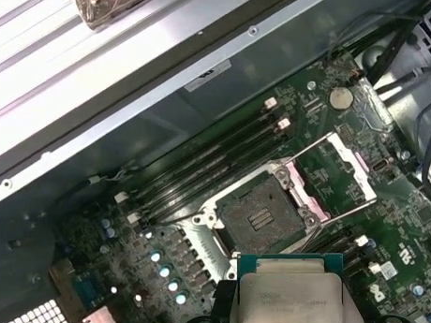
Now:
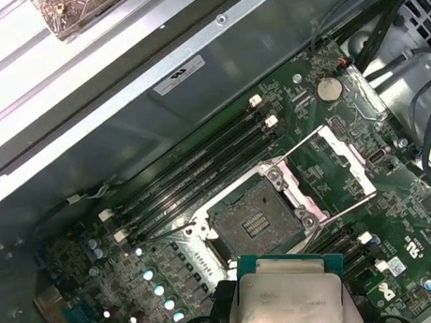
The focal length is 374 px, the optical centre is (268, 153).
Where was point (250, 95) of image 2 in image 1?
[266, 98]
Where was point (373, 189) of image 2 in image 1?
[373, 196]
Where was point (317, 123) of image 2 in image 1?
[326, 129]
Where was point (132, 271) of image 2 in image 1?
[140, 253]
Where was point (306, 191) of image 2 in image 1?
[311, 192]
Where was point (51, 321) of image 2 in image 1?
[62, 291]
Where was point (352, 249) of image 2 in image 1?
[349, 250]
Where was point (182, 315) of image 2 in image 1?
[183, 298]
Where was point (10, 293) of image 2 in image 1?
[31, 260]
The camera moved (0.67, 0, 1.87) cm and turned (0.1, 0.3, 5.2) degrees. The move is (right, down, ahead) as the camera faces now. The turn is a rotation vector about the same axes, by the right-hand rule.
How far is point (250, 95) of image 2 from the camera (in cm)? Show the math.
Same point in image 1: (266, 98)
Lens distortion: small
Without the rotation = (266, 98) rotated by (-0.1, -0.3, -5.2) degrees = (259, 99)
Disparity in x = 259 - 250 = 9 px, too small to triangulate
Depth ≈ 30.7 cm
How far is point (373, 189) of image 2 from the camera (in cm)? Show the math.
Same point in image 1: (373, 196)
Lens distortion: small
Without the rotation = (373, 196) rotated by (-0.1, -0.3, -5.2) degrees = (374, 187)
Disparity in y = 187 - 189 = -2 px, too small to triangulate
Depth ≈ 30.1 cm
